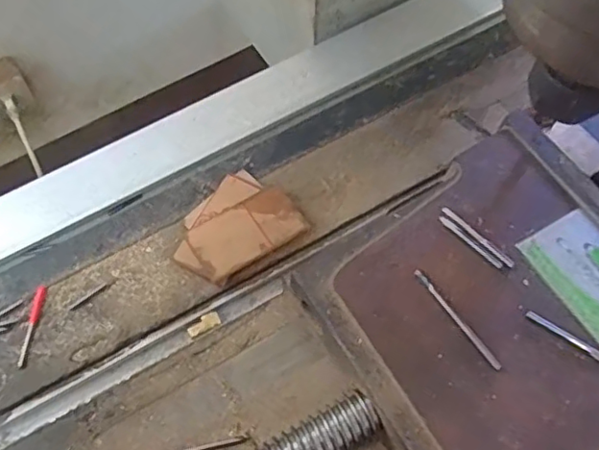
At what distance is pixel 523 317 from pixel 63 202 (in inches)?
11.54

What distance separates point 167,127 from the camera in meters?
0.429

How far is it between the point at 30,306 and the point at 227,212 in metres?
0.131

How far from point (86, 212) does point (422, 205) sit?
23.1 centimetres

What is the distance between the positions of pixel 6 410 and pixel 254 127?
238 mm

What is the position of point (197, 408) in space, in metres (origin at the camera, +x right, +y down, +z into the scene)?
(-0.046, 0.082, 0.272)

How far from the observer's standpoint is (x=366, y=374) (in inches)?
9.60

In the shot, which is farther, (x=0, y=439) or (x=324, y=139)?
(x=324, y=139)

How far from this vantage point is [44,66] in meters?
1.030

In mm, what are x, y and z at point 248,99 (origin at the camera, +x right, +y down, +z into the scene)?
(-37, -90, 441)

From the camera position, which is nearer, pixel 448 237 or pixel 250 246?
pixel 448 237

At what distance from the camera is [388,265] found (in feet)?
0.858

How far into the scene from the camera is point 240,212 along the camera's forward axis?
14.98 inches

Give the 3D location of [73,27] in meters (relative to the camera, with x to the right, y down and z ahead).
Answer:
(-0.381, -0.333, 1.015)

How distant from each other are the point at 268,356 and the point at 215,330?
0.083 meters

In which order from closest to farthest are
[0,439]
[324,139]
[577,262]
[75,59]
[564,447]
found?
[564,447] < [577,262] < [0,439] < [324,139] < [75,59]

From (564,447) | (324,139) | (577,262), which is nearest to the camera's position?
(564,447)

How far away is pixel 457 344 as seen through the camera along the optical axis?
0.811 ft

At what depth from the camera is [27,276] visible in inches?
14.46

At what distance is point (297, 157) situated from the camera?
40.9cm

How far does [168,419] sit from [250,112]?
23.8cm

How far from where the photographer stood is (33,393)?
339 millimetres

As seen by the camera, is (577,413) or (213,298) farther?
(213,298)
